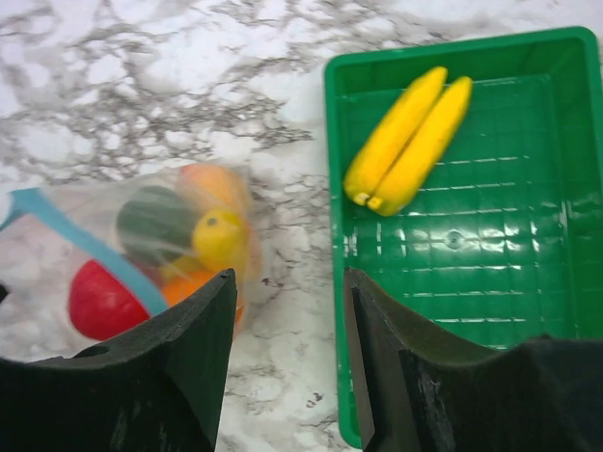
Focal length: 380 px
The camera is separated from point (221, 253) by 0.31 meters.
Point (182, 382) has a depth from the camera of 0.09 meters.
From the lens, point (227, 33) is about 0.47 meters away.
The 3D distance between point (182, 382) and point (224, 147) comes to 0.39 meters.
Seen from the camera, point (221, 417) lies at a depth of 0.42 meters.
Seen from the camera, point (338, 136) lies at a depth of 0.37 meters.
